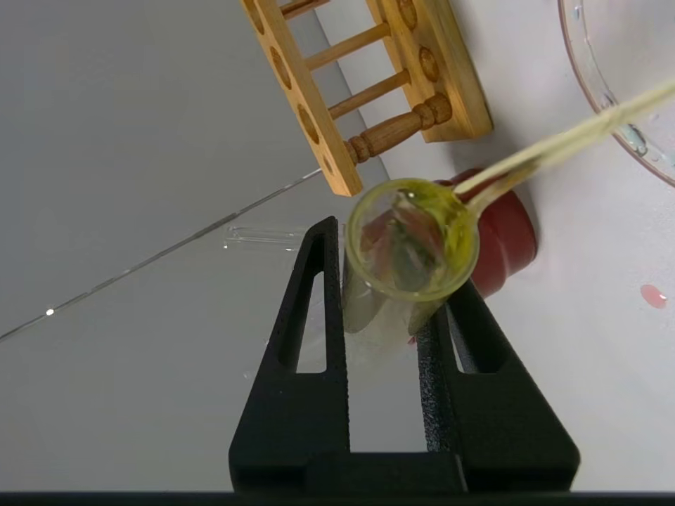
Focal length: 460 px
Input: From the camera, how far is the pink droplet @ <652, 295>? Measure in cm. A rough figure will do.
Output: It's about 20 centimeters away.
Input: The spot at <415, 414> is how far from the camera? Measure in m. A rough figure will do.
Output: I'd say 0.53 meters.
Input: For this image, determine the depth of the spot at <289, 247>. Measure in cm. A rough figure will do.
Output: 45 centimeters, roughly.
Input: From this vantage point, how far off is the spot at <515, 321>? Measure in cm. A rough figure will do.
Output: About 35 centimeters.
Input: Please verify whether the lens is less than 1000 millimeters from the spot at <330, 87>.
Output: Yes
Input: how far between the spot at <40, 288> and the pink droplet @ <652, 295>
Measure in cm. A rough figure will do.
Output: approx 46 centimeters
